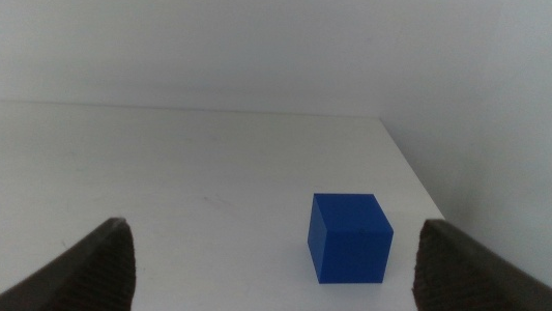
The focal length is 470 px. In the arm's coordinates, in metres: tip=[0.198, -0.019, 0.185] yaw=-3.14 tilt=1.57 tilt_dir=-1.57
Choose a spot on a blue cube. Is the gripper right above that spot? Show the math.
Blue cube: at (347, 238)
Spot straight below the gripper: below the image
Gap right in the image ~ 0.066 m
Gap up in the image ~ 0.186 m
Image right, in the arm's axes = (cos(yaw), sin(yaw)) = (cos(-3.14), sin(-3.14)) = (-1.000, -0.002)
Image up, in the arm's axes = (-sin(yaw), cos(yaw)) = (0.002, -1.000)
Move = gap right * image right + gap up * image up = 0.066 * (-1.000, -0.002) + 0.186 * (0.002, -1.000) = (-0.066, -0.186) m
Target = tip + move = (0.198, -0.019) + (-0.066, -0.186) = (0.132, -0.205) m
Length of the move = sqrt((-0.066)**2 + (-0.186)**2) = 0.197 m
Lined up (within 0.02 m)? 0.197 >= 0.02, so no
